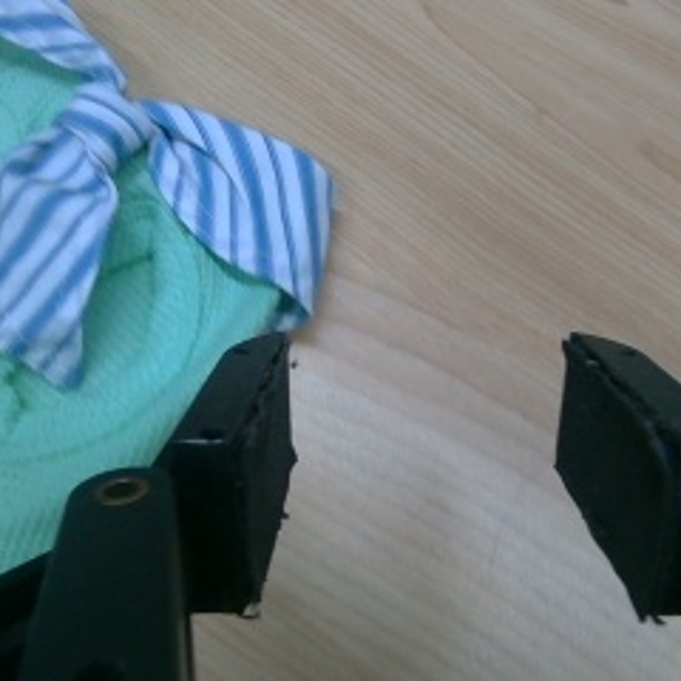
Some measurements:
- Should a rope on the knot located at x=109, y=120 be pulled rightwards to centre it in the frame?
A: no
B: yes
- B
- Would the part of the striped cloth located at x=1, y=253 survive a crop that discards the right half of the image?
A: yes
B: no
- A
